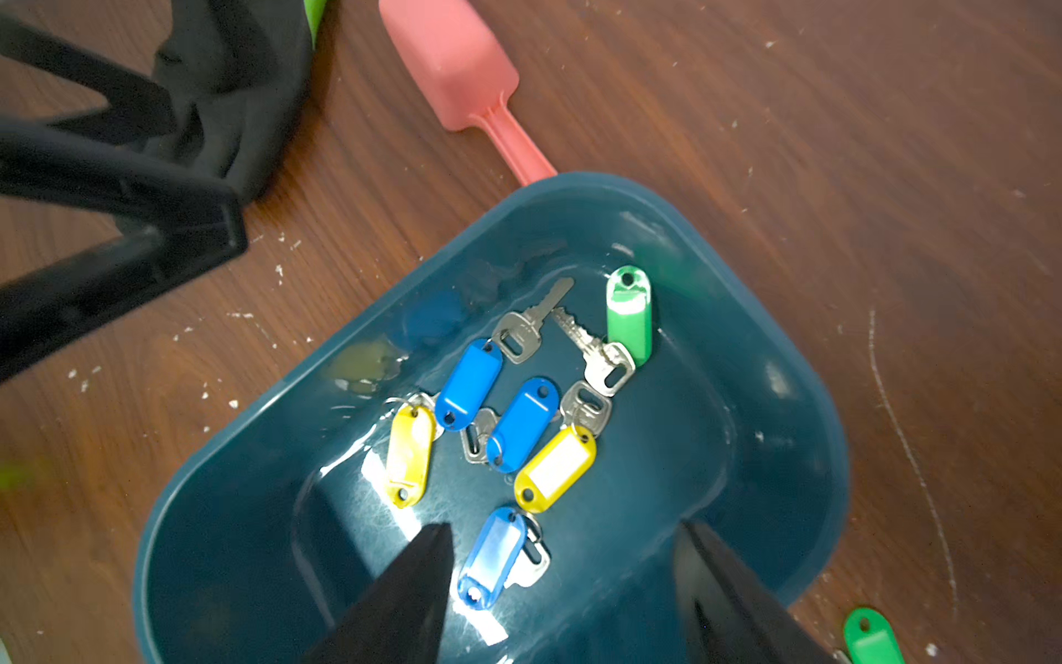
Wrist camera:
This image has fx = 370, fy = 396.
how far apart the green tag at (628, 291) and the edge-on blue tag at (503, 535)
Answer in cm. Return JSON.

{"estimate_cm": 13.2}

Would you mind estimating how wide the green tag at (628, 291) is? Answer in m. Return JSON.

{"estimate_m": 0.022}

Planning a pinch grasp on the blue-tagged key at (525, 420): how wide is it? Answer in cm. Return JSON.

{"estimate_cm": 2.3}

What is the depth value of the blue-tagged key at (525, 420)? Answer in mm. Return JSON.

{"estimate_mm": 198}

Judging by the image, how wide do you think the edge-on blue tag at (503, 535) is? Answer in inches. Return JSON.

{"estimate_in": 0.8}

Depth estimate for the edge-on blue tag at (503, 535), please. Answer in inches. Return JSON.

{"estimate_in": 7.4}

